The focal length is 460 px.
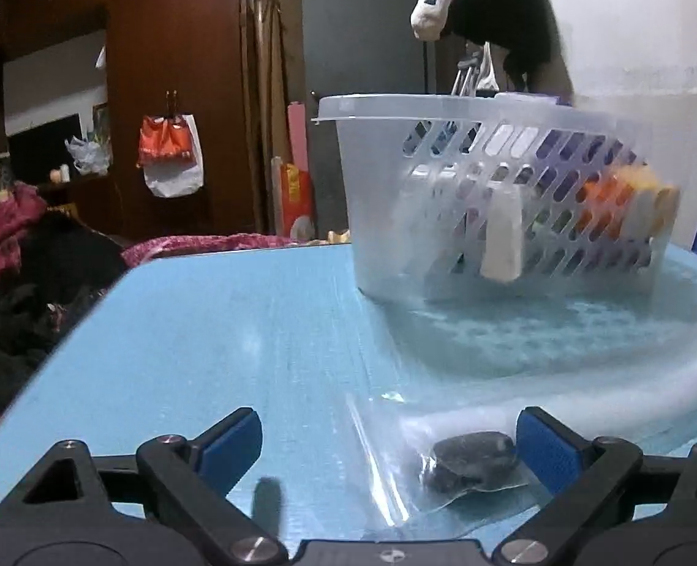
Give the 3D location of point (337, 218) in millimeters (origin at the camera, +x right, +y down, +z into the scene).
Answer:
(-68, -395, 2774)

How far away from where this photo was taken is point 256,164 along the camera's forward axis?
8.030 ft

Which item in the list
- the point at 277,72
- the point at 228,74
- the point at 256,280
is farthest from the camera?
the point at 277,72

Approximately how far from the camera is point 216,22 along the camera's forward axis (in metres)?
2.044

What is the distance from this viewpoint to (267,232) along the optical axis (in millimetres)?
2592

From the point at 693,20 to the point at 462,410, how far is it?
1042mm

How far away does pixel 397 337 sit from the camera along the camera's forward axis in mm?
252

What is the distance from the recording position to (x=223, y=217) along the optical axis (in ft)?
7.845

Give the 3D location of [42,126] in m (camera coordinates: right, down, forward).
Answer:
(-1.930, -0.996, 2.273)

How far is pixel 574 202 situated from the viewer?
266 millimetres

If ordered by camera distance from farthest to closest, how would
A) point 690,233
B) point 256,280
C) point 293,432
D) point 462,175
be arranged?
point 690,233 → point 256,280 → point 462,175 → point 293,432

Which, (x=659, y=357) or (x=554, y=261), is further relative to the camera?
(x=554, y=261)

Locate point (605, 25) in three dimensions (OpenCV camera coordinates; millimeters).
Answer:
(672, -718, 951)

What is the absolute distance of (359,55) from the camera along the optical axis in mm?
2477

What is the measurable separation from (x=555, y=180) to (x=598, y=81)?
1.085m

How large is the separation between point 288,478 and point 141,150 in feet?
7.851

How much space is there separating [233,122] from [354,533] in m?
2.387

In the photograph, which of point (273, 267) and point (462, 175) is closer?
point (462, 175)

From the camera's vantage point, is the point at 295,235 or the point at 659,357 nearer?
the point at 659,357

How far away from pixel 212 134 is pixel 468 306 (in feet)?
7.424

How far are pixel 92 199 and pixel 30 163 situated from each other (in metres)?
0.628

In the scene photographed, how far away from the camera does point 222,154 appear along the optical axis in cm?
229.1

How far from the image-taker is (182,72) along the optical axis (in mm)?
2111
